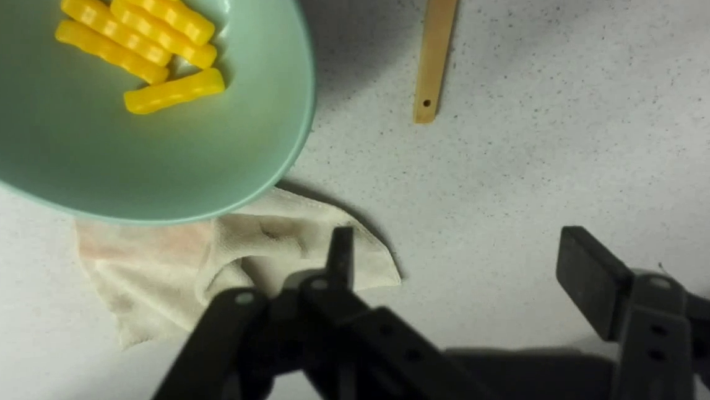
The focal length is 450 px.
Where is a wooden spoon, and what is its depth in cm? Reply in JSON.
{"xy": [439, 33], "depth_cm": 26.1}
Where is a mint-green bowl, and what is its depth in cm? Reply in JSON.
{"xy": [249, 132], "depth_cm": 24.4}
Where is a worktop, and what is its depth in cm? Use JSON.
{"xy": [527, 119], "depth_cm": 31.8}
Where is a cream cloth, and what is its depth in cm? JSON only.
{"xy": [156, 278], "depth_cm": 40.5}
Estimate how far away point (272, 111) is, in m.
0.230
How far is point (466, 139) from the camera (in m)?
0.324
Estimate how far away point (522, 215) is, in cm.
37.9
